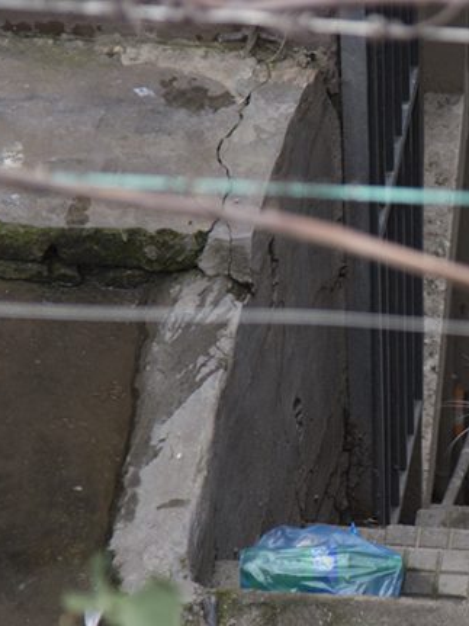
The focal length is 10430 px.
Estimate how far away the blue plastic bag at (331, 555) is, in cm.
1707.6
